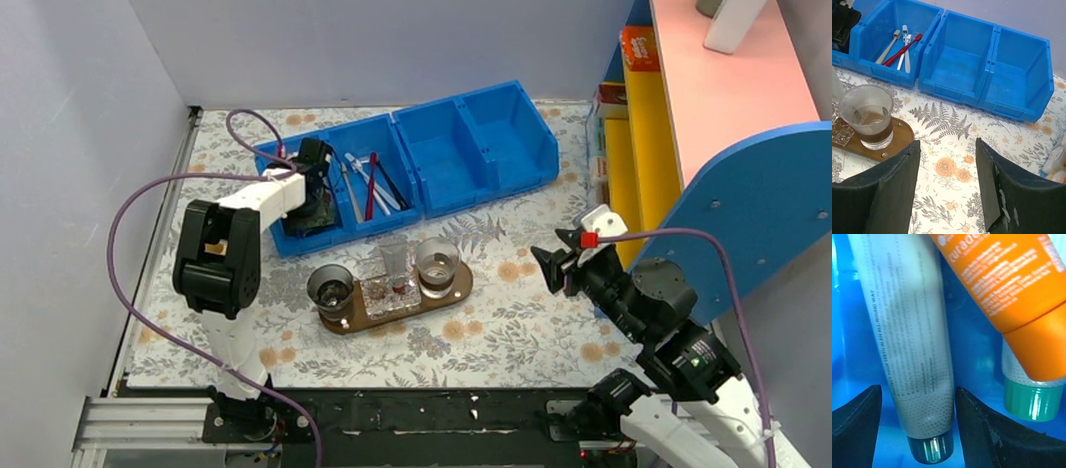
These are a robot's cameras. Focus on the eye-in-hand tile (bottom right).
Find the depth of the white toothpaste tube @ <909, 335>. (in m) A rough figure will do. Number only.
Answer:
0.12
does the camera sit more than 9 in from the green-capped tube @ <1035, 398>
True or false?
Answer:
False.
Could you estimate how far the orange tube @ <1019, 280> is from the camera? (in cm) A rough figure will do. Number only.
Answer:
8
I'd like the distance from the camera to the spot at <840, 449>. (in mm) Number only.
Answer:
72
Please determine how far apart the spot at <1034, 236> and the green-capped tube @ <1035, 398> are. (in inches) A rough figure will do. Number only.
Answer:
3
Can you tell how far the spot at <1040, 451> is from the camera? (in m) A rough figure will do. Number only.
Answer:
0.05
